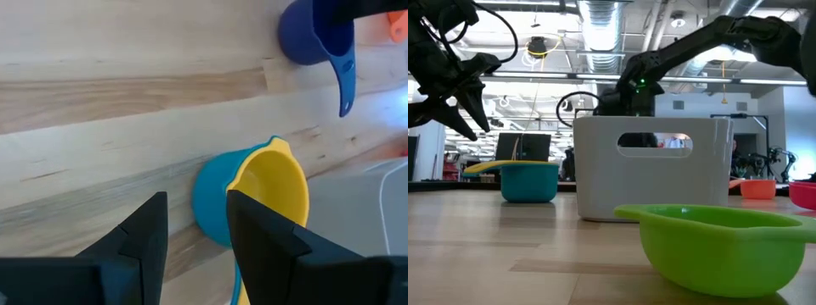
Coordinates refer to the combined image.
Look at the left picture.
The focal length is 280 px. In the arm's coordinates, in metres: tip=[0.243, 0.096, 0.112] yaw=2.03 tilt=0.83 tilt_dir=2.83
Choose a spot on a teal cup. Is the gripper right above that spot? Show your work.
Teal cup: pixel (210, 208)
Where the gripper would land: (96, 207)
Error right in the picture ≈ 0.074 m
Error up in the picture ≈ 0.000 m
Picture right, in the arm's axes = (cos(yaw), sin(yaw)) = (cos(2.03), sin(2.03)) = (-0.443, 0.896)
Picture up, in the arm's axes = (-sin(yaw), cos(yaw)) = (-0.896, -0.443)
Move = error right × picture right + error up × picture up = 0.074 × (-0.443, 0.896) + 0.000 × (-0.896, -0.443) = (-0.033, 0.066) m
New position = tip + move = (0.243, 0.096) + (-0.033, 0.066) = (0.210, 0.162) m
Distance to move = √((-0.033)² + 0.066²) = 0.074 m
Lined up (within 0.02 m)? 0.074 ≥ 0.02, so no
